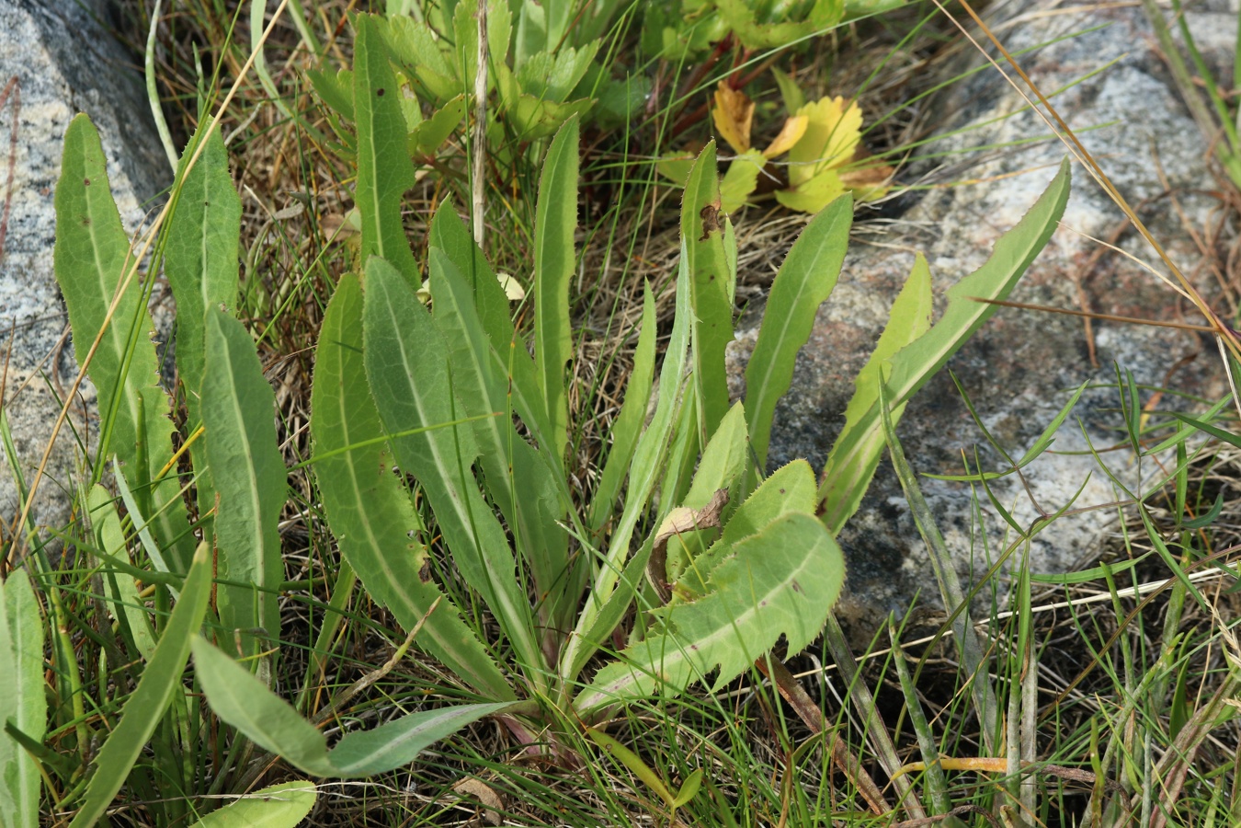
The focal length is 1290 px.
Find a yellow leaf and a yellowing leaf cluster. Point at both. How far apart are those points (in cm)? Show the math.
Yellow leaf: pixel (825, 138), depth ≈ 57.4 cm
Yellowing leaf cluster: pixel (803, 145), depth ≈ 57.8 cm
Gap in the image plane ≈ 0.9 cm
Depth gap = 57.8 - 57.4 = 0.4 cm
Straight-line distance = sqrt(gap in the image plane^2 + depth gap^2) = sqrt(0.9^2 + 0.4^2) = 1.0 cm
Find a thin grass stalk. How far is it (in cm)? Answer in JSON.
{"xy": [922, 732], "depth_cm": 39.8}
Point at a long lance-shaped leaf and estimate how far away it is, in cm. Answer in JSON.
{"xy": [124, 331], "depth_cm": 44.7}
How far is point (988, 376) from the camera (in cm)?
53.9
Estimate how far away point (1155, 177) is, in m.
0.61
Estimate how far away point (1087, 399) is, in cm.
53.7
